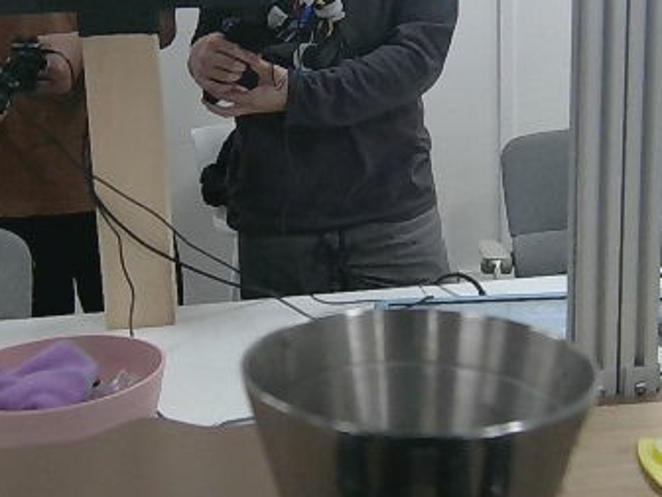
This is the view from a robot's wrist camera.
The point at column 373, row 196 — depth? Roughly 160 cm
how far is it the point at column 373, row 196 to the point at column 493, row 16 Roughly 120 cm
Is the point at column 649, row 40 more distant from the camera than 50 cm? Yes or no? Yes
